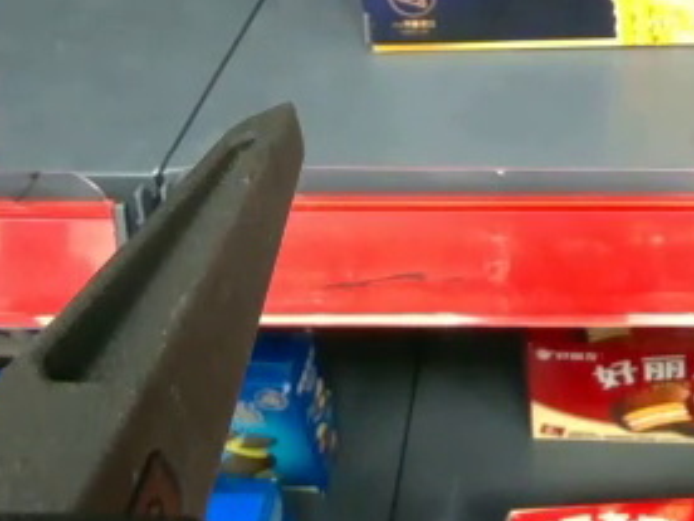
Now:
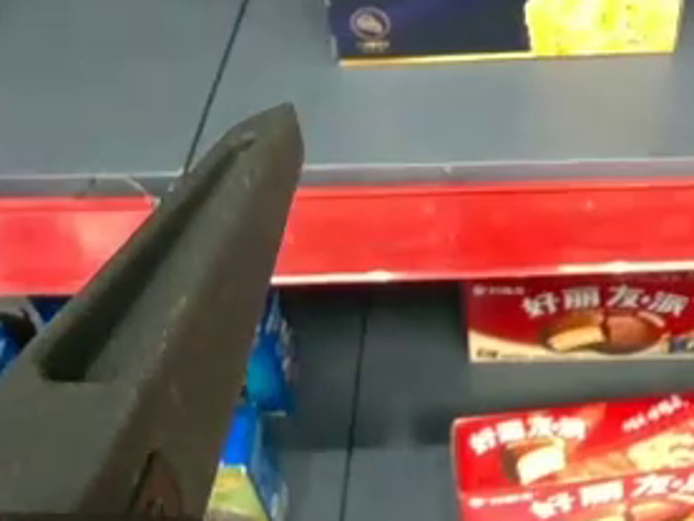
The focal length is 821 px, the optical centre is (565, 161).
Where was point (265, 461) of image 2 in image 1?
out of view
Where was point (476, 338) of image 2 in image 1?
[540, 411]
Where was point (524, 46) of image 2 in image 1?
[607, 31]
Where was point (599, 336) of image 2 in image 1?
[684, 414]
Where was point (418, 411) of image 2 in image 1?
[470, 497]
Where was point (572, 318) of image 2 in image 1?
[652, 392]
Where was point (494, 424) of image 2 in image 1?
[557, 518]
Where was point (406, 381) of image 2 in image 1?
[458, 458]
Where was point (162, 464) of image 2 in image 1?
on the gripper
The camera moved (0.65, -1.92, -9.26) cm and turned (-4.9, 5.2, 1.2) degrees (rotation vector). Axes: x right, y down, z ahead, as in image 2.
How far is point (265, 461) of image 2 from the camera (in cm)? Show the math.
Match in image 1: out of view, so can't triangulate
Depth ~ 57.5 cm
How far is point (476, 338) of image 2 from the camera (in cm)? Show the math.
Match in image 1: (540, 411)
Lens distortion: small
Corrected for the turn = (540, 411) rotated by (4.9, -5.2, -1.2) degrees = (471, 339)
Shift in x = 471 - 476 = -5 px, too small to triangulate
Depth ~ 72.9 cm
